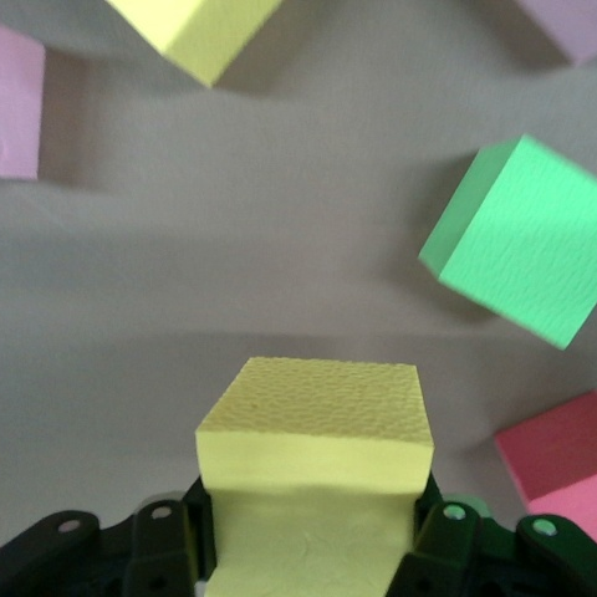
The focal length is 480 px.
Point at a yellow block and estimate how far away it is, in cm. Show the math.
Position in the image: (315, 448)
Opposite edges: (203, 477), (427, 477)
Size in pixels = 427 − 203 = 224 px
Real size ≈ 5.9 cm
Depth = focal length × real size ÷ size in pixels = 480 × 5.9 ÷ 224 = 12.6 cm
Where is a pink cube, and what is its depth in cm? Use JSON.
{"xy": [586, 27], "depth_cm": 19.6}
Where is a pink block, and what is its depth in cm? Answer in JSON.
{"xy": [583, 465], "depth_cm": 21.4}
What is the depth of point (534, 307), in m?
0.188
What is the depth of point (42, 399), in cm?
26.5
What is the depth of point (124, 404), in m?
0.266
